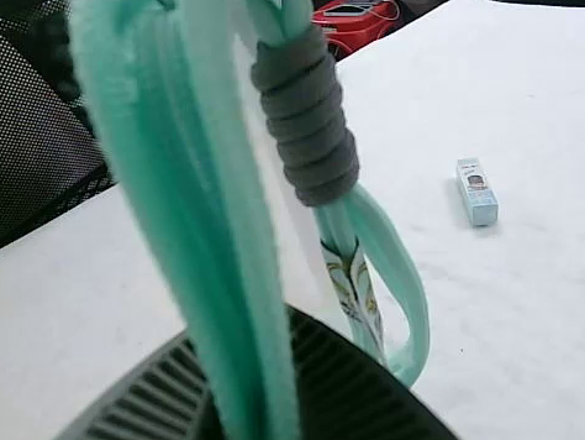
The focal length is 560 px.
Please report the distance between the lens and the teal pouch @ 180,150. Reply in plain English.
Approximately 87 mm.
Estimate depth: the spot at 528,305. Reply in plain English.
Approximately 265 mm.
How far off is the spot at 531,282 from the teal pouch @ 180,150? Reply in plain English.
About 235 mm, straight-line.
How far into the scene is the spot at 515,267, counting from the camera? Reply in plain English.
Roughly 285 mm from the viewpoint.
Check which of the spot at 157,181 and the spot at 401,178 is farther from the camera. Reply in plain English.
The spot at 401,178 is the farther one.
